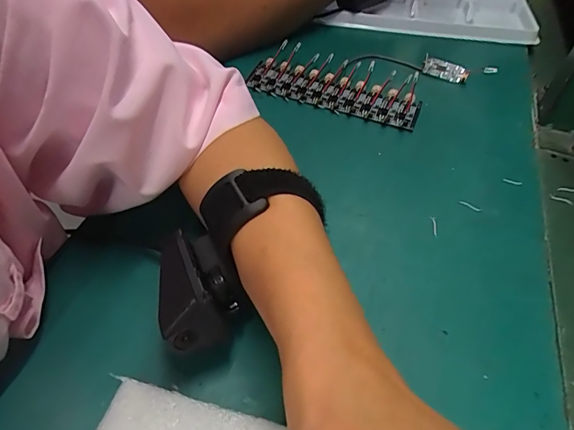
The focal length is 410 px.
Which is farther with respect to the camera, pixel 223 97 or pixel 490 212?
pixel 490 212

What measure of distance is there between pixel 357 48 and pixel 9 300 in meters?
0.475

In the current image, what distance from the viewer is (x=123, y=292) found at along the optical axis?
0.836 feet

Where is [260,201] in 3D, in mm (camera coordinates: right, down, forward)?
(-12, -6, 183)

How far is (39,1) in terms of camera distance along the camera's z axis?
0.174 m

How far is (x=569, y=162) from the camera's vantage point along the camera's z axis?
348 millimetres

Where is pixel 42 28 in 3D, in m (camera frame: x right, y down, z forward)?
(-0.106, -0.081, 0.176)

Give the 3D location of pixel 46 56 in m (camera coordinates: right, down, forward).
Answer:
(-0.106, -0.070, 0.180)

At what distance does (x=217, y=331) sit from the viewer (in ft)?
0.631

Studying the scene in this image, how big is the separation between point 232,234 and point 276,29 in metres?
0.305

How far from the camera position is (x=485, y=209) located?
0.301 m

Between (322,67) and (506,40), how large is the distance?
0.749ft

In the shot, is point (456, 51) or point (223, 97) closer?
point (223, 97)

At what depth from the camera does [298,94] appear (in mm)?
380

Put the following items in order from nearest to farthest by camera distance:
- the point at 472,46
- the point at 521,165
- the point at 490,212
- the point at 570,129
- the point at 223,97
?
the point at 223,97 < the point at 490,212 < the point at 521,165 < the point at 570,129 < the point at 472,46

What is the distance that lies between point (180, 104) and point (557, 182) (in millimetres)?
294

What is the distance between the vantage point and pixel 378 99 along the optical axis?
36.6 cm

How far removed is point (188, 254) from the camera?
213 mm

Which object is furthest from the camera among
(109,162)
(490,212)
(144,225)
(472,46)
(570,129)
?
(472,46)

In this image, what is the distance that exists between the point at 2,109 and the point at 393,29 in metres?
0.433

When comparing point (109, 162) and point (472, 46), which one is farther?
point (472, 46)

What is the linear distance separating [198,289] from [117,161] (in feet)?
0.257

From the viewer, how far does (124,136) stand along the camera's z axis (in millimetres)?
200
